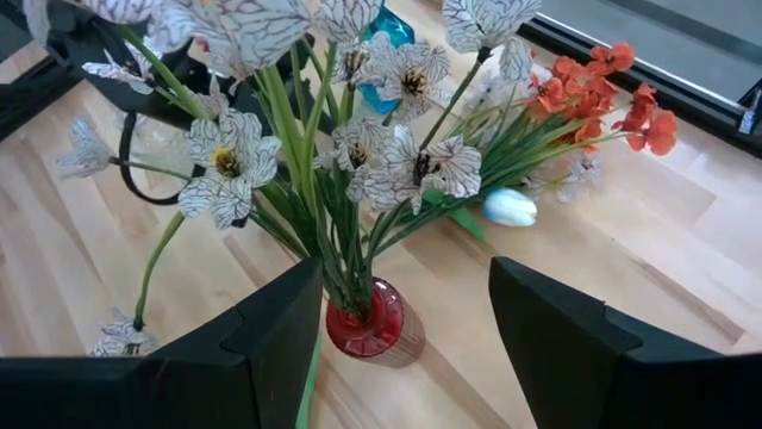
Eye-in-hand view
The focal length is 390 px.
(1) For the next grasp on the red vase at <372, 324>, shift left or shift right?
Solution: Left, I think.
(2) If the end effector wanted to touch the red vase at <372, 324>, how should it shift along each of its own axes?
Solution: It's 15 mm to the left, 90 mm down and 98 mm forward.
